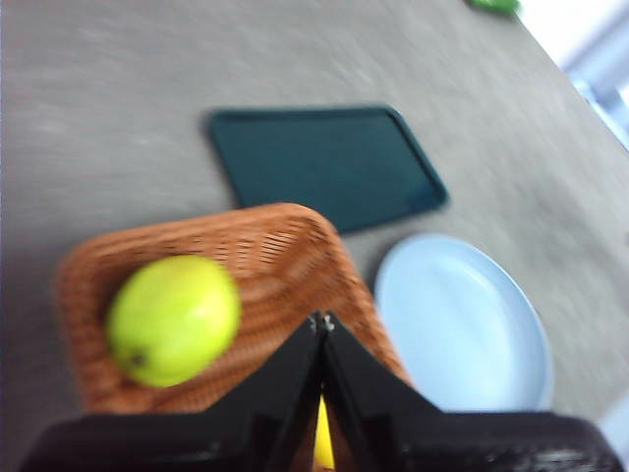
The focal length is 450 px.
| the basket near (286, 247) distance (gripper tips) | 25 cm |
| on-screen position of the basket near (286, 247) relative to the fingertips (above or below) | above |
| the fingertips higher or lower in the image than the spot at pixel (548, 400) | higher |
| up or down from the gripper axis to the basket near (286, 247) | down |
